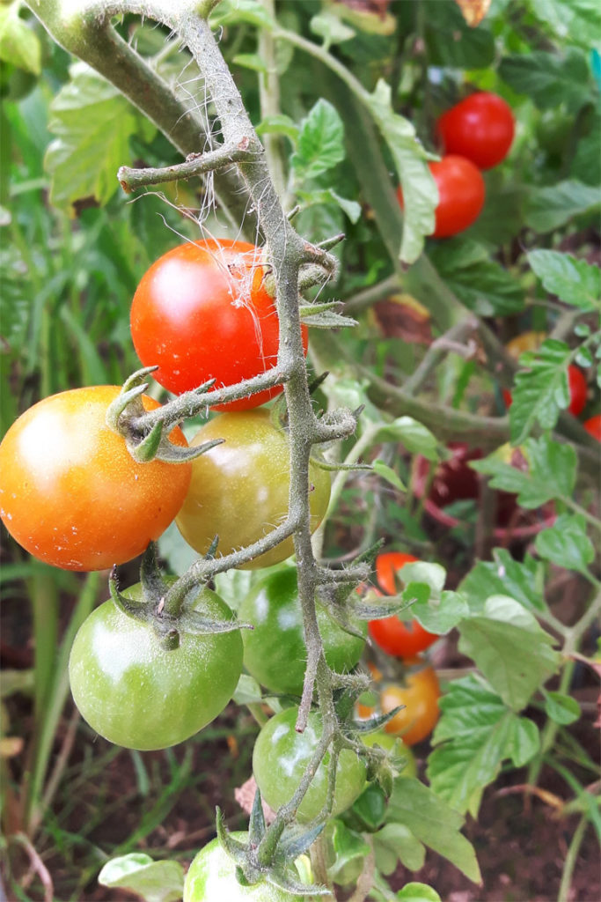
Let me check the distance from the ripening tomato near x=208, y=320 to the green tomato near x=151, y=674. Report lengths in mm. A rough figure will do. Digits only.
68
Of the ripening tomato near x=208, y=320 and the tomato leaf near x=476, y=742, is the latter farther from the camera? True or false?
true
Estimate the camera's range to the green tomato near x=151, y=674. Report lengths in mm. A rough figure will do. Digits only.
198
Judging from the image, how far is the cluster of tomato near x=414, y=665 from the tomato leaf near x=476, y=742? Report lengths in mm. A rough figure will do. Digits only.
70
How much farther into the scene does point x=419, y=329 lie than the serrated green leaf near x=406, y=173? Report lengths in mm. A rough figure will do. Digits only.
116
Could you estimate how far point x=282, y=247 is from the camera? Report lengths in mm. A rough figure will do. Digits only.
172
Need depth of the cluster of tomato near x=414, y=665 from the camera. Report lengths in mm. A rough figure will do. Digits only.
369
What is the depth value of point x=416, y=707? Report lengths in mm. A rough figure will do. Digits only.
352
